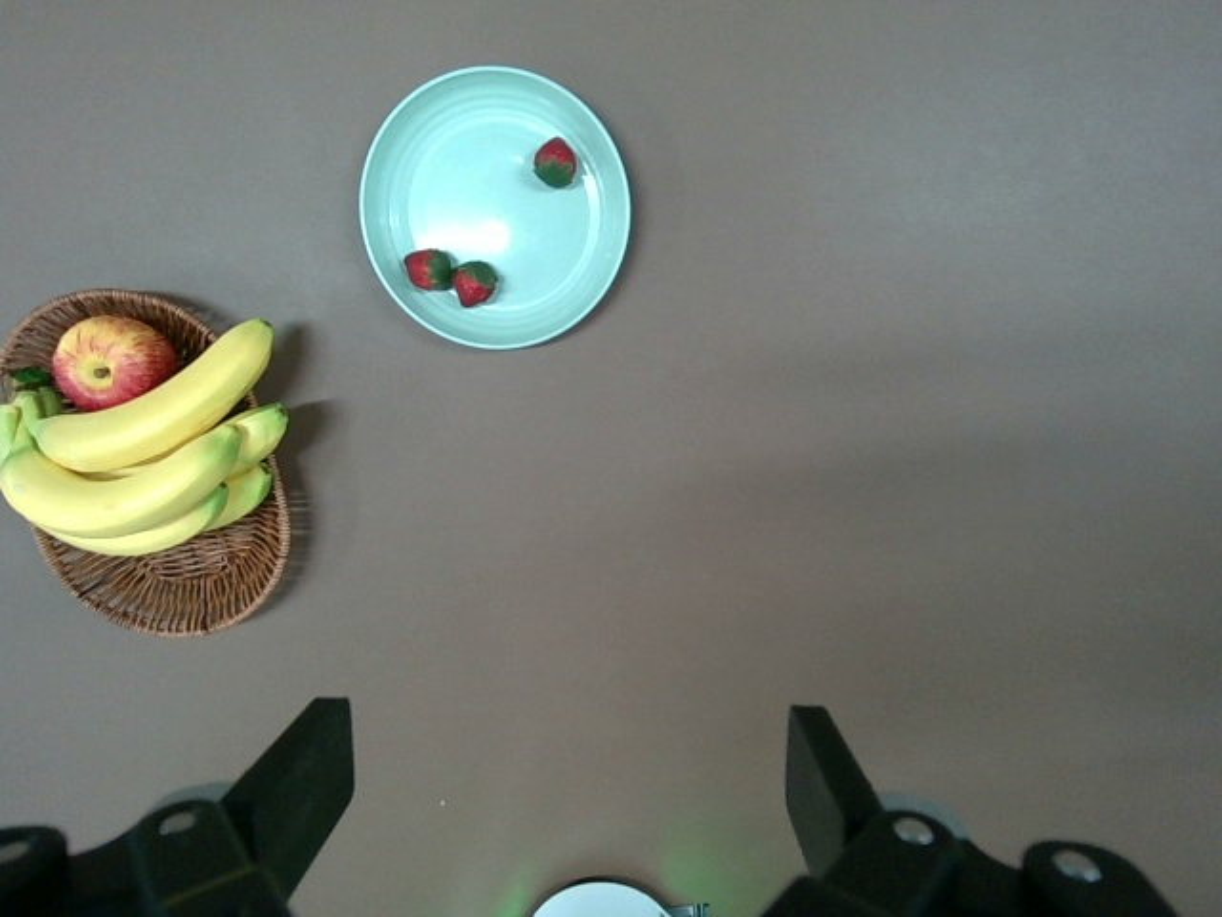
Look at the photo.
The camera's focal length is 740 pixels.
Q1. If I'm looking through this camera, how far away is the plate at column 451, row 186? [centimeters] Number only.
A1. 55.4

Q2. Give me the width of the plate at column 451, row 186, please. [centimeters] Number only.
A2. 19.8

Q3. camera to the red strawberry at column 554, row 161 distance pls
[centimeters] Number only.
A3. 52.9

